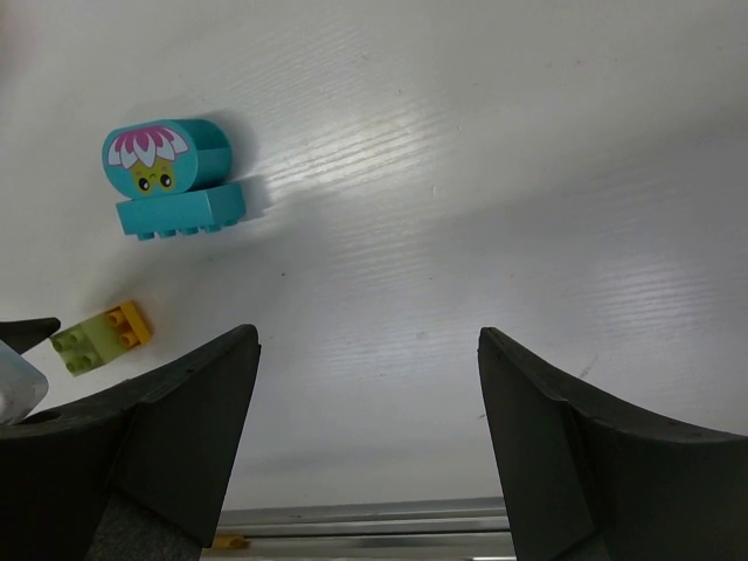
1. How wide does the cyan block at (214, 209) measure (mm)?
22 mm
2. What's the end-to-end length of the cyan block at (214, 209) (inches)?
2.8 in
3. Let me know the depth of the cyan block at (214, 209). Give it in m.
0.246 m
